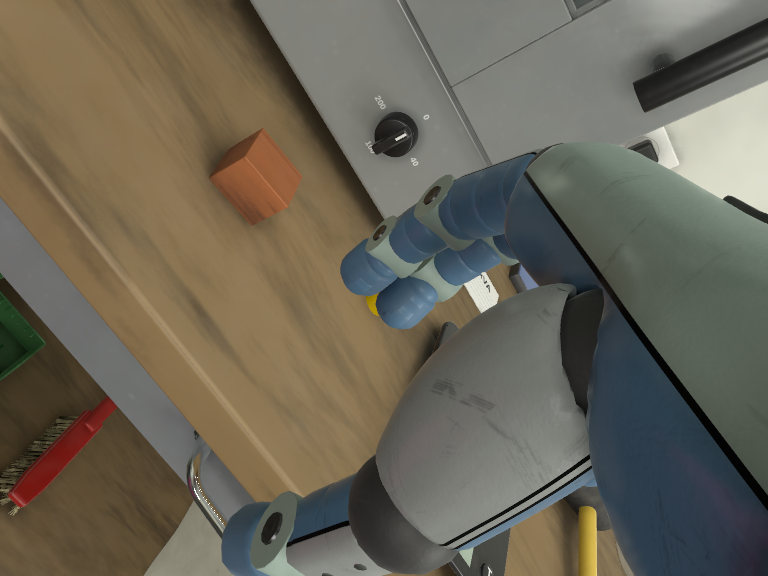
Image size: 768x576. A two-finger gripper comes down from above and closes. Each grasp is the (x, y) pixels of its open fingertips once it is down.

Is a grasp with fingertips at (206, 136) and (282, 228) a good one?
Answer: Yes

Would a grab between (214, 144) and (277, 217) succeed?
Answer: Yes

